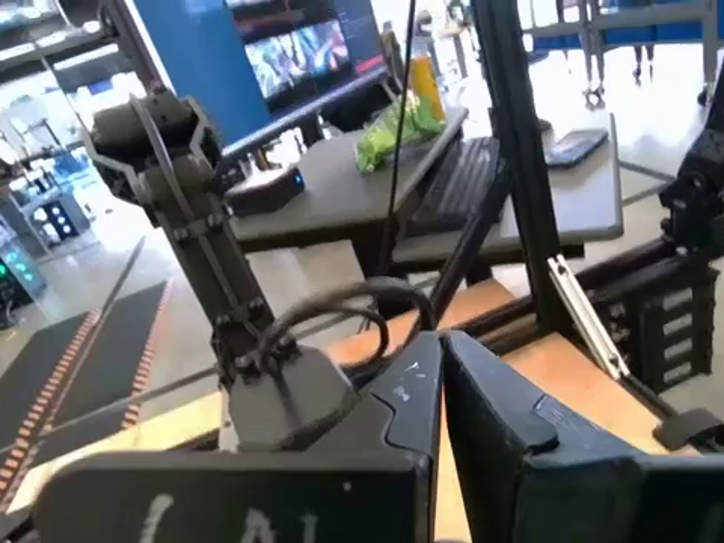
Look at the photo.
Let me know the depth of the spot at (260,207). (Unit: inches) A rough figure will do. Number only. 37
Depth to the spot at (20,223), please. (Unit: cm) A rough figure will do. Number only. 488
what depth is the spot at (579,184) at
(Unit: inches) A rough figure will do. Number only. 31
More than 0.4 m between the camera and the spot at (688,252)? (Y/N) Y
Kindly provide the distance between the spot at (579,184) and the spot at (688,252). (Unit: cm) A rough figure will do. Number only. 22
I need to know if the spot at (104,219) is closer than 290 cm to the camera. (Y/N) N
